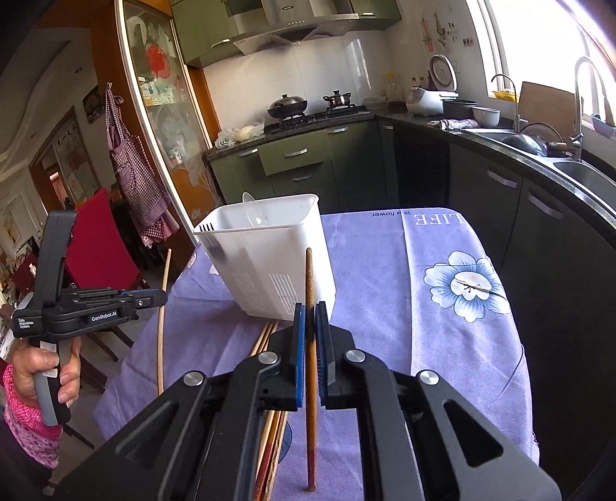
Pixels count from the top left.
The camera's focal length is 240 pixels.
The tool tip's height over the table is 14.9 cm.
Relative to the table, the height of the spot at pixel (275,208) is 14.6 cm.
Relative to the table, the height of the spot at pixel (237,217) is 14.0 cm.
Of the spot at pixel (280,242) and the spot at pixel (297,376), the spot at pixel (280,242) is lower.
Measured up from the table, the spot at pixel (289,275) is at 9.3 cm.
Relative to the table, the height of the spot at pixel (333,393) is 17.7 cm.
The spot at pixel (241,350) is 0.0 cm above the table.
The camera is 25.3 cm above the table.
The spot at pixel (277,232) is 14.9 cm above the table.
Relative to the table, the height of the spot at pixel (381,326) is 0.0 cm.
